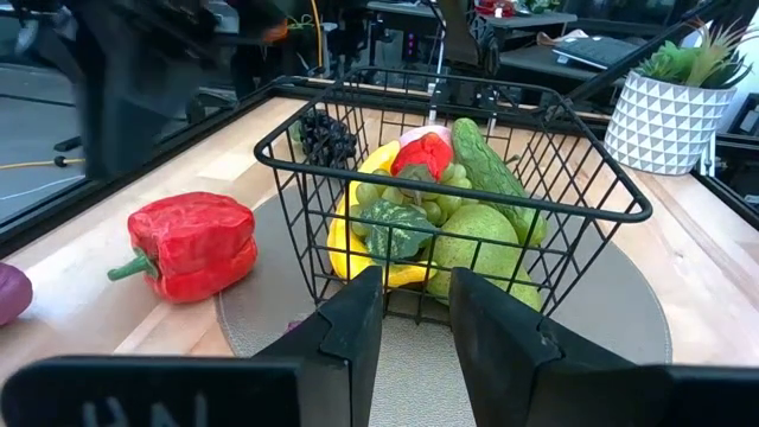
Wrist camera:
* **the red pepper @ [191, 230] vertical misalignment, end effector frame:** down by 4.9 cm
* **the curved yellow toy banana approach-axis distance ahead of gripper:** 14.7 cm
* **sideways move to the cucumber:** right by 8.0 cm
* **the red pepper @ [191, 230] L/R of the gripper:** left
